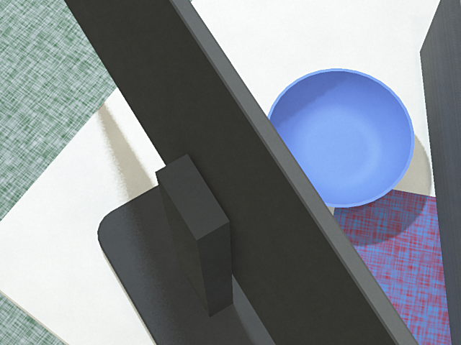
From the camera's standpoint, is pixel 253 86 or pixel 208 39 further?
pixel 253 86

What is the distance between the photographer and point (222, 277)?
744 millimetres

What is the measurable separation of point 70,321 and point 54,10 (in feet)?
3.199

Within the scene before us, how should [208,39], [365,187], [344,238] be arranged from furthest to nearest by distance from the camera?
[365,187] → [208,39] → [344,238]

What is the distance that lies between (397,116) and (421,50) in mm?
87

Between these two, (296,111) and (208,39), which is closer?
(208,39)

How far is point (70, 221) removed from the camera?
90.7cm

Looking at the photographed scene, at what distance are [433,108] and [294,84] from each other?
13.6 centimetres

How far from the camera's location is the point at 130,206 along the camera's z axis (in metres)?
0.898

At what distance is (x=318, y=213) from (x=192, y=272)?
1.286ft

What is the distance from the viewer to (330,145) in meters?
0.923

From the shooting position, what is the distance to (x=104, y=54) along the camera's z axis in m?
0.781

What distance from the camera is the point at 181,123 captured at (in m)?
0.591

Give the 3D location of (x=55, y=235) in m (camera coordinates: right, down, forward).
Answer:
(-0.168, 0.061, 0.902)

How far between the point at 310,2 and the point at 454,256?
1.031 feet

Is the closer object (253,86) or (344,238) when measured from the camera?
(344,238)

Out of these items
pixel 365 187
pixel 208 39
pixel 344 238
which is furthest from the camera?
pixel 365 187

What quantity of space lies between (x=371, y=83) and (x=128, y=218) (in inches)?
10.58

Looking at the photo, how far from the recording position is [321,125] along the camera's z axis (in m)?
0.930

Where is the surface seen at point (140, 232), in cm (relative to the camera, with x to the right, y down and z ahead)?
(-8.5, 5.7, 89.0)

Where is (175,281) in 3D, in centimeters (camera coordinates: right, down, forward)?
(-5.1, 10.2, 87.4)

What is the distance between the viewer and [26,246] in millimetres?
899

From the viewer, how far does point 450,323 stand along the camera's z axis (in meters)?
0.862
